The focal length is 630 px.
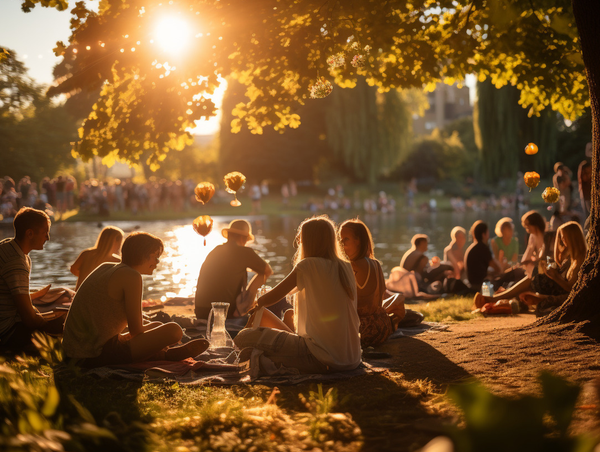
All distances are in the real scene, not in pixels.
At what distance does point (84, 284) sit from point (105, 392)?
0.94 meters

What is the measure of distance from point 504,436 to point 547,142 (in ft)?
102

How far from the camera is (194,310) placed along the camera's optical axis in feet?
29.1

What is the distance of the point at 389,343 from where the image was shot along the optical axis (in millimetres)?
6627

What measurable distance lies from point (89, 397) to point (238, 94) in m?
42.9

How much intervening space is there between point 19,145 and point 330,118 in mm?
19662

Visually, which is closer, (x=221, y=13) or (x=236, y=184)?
(x=221, y=13)

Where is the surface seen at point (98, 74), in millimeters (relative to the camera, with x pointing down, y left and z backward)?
(-1756, 2332, -7339)

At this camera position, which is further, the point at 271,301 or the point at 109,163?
the point at 109,163

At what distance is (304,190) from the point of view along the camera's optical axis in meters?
52.1

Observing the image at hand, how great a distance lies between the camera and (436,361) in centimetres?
544

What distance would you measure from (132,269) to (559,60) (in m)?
6.70

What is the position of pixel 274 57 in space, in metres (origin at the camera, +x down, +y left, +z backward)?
(-2.13, 0.32, -7.99)

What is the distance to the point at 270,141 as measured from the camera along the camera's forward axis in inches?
2049

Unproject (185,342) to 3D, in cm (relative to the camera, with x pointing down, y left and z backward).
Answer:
(119, 116, -643)

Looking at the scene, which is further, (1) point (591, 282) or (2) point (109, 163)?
(2) point (109, 163)

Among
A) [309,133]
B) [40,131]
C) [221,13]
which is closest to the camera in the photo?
[221,13]

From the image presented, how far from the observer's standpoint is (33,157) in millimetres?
40062

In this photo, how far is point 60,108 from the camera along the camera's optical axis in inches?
1740

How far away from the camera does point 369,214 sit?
4066 cm

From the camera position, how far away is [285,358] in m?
5.14

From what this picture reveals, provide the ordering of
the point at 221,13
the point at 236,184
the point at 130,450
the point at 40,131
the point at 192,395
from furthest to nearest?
the point at 40,131, the point at 236,184, the point at 221,13, the point at 192,395, the point at 130,450

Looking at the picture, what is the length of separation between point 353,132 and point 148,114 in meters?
35.2
